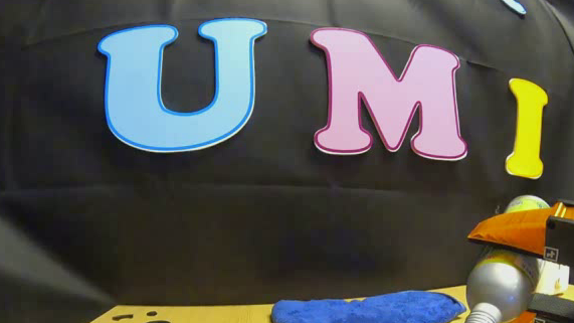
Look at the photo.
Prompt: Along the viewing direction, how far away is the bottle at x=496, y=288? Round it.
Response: Approx. 20 centimetres.

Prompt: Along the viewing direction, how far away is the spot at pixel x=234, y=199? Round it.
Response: Approx. 61 centimetres.

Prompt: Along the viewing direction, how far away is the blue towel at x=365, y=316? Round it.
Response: Approx. 46 centimetres.

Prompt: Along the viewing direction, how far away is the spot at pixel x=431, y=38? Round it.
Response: Approx. 71 centimetres.

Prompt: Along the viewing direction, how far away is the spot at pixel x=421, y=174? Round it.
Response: Approx. 67 centimetres.

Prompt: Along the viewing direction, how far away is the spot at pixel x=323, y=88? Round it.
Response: Approx. 65 centimetres.

